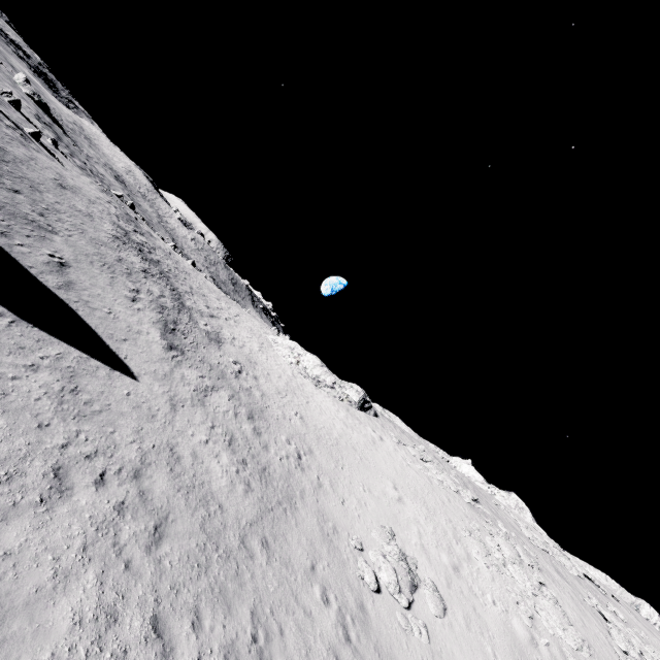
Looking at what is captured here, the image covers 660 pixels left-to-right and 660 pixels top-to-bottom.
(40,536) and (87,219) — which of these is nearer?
(40,536)

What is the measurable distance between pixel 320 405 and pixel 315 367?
566cm

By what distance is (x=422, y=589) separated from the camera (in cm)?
1576

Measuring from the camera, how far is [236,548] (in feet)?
34.0

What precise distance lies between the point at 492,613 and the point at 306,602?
13126 millimetres

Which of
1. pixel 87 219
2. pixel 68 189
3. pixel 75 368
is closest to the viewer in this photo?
pixel 75 368

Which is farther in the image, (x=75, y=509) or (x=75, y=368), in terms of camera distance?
(x=75, y=368)

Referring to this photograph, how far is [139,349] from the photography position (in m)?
15.4

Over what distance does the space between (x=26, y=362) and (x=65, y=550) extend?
577 centimetres

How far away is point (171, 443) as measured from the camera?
1201 centimetres

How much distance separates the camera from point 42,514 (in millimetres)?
6855

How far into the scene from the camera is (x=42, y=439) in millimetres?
8133

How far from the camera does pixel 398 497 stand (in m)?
22.4

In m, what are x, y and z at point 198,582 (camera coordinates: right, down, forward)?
(-3.32, 6.37, 8.34)

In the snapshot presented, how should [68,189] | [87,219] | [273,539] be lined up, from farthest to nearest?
[68,189] → [87,219] → [273,539]

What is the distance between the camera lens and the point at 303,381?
1335 inches

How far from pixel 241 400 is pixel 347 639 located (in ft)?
40.1

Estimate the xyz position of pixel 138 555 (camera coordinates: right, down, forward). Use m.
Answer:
(-4.46, 5.26, 7.70)

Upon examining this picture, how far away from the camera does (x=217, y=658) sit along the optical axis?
23.4 feet

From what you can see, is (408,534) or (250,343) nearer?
(408,534)

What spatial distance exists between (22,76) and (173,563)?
10345 cm

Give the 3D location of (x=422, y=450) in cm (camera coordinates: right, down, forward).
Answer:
(974, 1267, 3481)

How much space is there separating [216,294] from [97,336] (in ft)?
105
